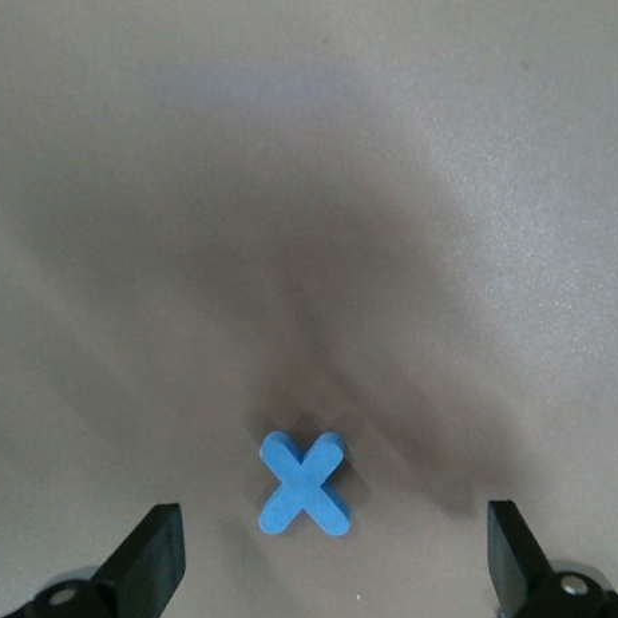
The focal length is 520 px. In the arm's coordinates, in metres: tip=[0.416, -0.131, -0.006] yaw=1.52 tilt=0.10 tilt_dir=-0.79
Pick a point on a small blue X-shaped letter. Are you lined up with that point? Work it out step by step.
Small blue X-shaped letter: at (306, 491)
Where the gripper would land: (337, 511)
Error right in the picture ≈ -0.009 m
Error up in the picture ≈ 0.008 m
Picture right, in the arm's axes = (cos(yaw), sin(yaw)) = (cos(1.52), sin(1.52)) = (0.051, 0.999)
Picture up, in the arm's axes = (-sin(yaw), cos(yaw)) = (-0.999, 0.051)
Move = error right × picture right + error up × picture up = -0.009 × (0.051, 0.999) + 0.008 × (-0.999, 0.051) = (-0.008, -0.009) m
Goal = tip + move = (0.416, -0.131) + (-0.008, -0.009) = (0.408, -0.140) m
Length of the move = √((-0.008)² + (-0.009)²) = 0.012 m
Lined up (within 0.02 m)? 0.012 < 0.02, so yes
